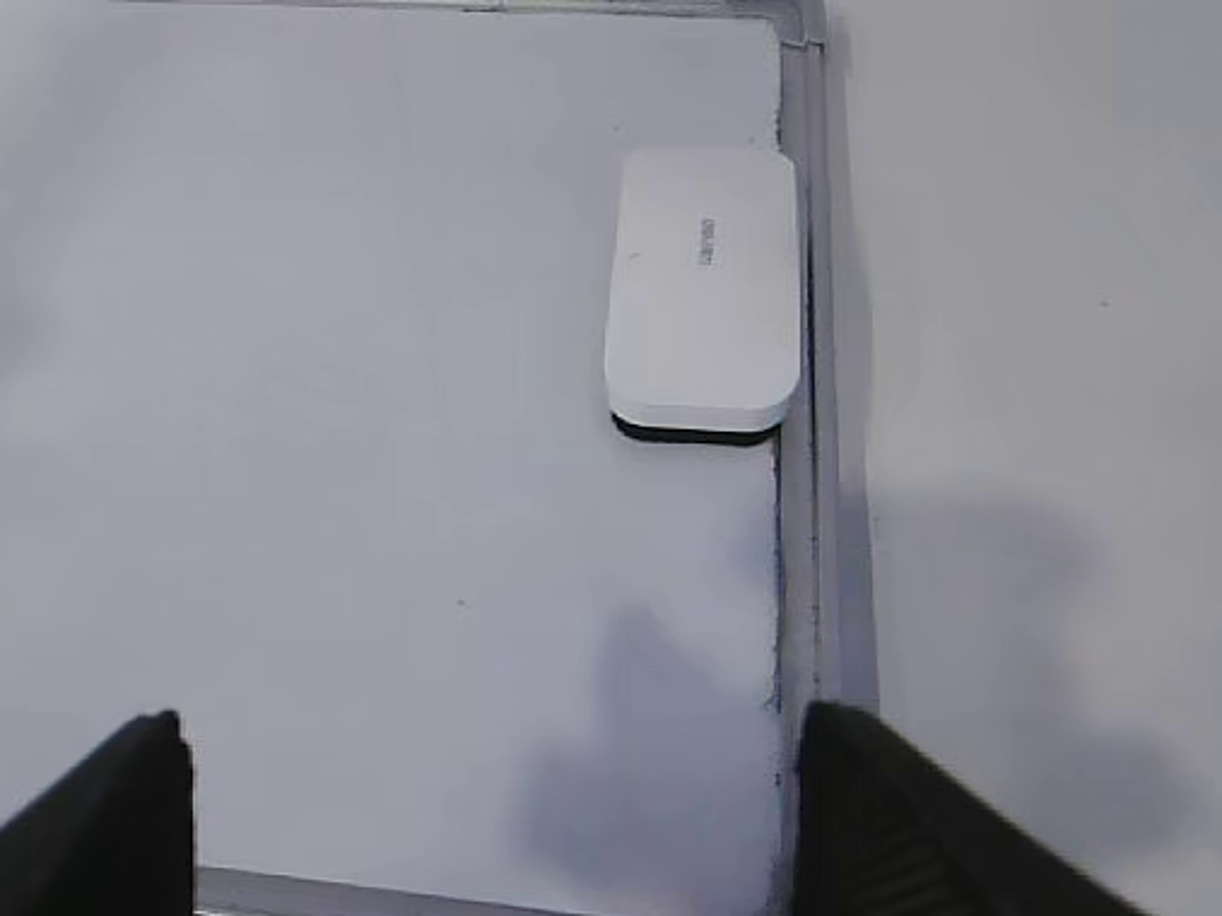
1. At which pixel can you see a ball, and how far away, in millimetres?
This photo doesn't show any ball.
2. The eraser — how wide is it in reality (millimetres)?
Looks like 64 millimetres.
